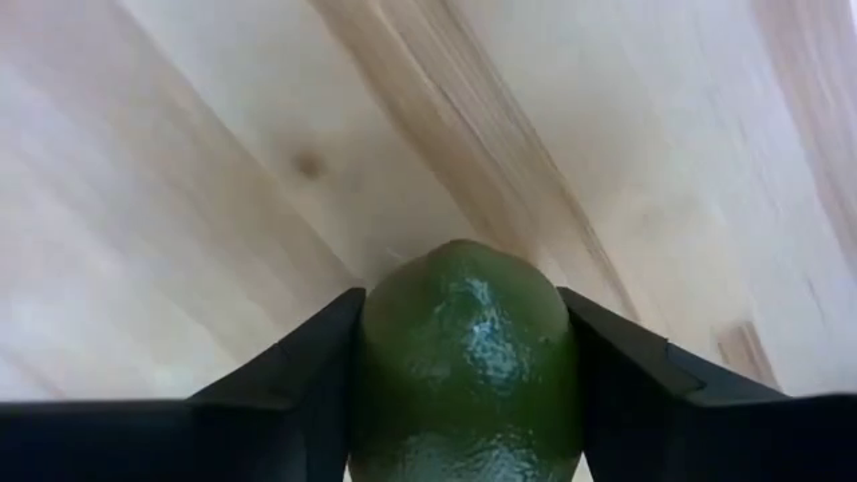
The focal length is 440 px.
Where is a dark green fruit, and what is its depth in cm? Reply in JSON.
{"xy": [465, 414], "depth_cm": 7.4}
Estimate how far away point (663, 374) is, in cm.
6.5
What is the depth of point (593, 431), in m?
0.084
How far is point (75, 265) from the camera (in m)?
0.112
